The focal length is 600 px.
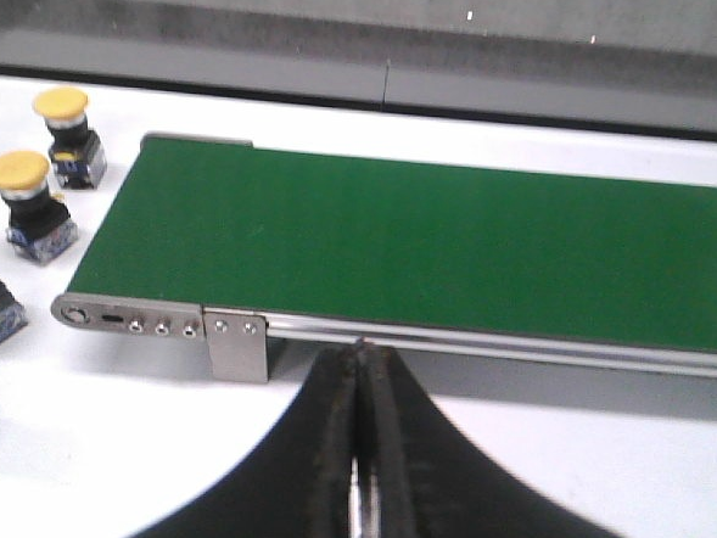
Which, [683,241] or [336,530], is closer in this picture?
[336,530]

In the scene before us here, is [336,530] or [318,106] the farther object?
[318,106]

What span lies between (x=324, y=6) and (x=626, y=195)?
306 millimetres

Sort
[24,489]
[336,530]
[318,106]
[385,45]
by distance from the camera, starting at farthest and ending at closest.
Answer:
1. [318,106]
2. [385,45]
3. [24,489]
4. [336,530]

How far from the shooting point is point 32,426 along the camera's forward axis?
1.124 feet

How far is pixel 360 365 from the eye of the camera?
0.11m

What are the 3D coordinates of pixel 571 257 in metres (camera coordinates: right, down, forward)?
(0.131, -0.007, 0.371)

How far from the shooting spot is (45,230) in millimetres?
408

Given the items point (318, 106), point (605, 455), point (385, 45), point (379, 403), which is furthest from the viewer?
point (318, 106)

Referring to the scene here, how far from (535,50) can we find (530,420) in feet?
1.09

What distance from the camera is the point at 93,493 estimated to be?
32.1cm

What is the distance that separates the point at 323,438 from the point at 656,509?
327 millimetres

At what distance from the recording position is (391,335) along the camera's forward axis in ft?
1.08

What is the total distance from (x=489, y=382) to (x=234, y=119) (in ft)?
1.13

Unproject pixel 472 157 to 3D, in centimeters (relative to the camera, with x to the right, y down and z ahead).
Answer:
(10.6, -10.3, 55.1)

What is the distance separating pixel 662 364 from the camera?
336 mm

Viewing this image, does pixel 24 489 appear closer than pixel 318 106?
Yes

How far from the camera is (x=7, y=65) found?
58.6cm

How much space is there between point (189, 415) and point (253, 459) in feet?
0.97

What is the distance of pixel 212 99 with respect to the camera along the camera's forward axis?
1.921ft

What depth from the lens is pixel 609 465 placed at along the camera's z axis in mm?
354

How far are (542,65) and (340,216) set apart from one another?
28.3 centimetres

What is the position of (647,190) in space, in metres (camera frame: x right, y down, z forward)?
(0.202, -0.055, 0.422)
